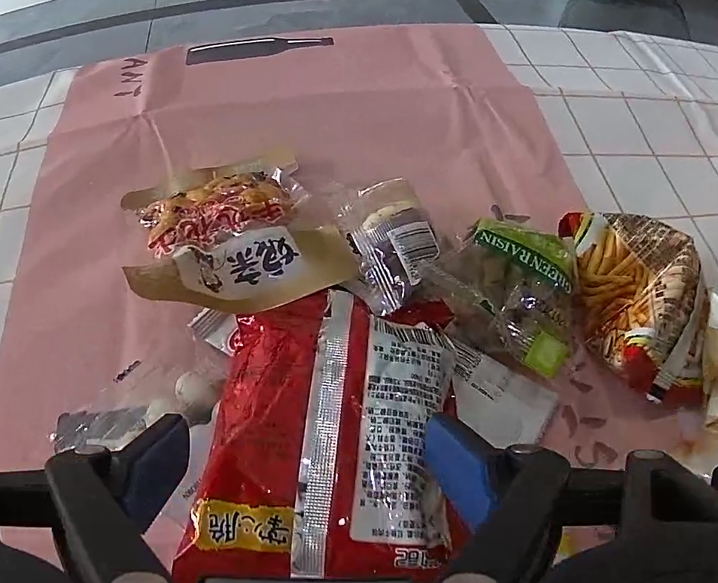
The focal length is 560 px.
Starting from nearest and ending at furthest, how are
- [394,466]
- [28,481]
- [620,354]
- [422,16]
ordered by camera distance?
[28,481], [394,466], [620,354], [422,16]

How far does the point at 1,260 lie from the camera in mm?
244

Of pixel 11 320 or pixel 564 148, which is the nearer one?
pixel 11 320

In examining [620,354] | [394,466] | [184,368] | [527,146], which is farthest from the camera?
[527,146]

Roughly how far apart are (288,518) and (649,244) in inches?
6.48

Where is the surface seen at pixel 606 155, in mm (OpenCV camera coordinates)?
(148, -80, 305)

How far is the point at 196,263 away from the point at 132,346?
0.049 meters

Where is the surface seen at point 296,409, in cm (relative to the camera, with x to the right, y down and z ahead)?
(-1.9, 3.6, 16.8)

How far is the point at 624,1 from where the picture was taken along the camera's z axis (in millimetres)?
1349

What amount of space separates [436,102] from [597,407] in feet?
0.648

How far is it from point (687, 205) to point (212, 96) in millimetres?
292

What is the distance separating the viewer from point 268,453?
160 mm

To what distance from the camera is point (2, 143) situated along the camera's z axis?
297mm

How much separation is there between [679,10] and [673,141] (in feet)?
5.058

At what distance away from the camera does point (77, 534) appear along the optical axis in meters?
0.067

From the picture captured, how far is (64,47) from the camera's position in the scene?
109.7 cm

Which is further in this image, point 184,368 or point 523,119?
point 523,119

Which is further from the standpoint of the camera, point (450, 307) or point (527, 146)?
point (527, 146)

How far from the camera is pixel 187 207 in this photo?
0.754 feet

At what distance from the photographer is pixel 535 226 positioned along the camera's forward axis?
10.65 inches

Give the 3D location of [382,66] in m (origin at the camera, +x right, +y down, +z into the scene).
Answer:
(0.017, -0.145, 0.342)

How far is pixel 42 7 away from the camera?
1224mm

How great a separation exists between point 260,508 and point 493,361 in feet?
0.362
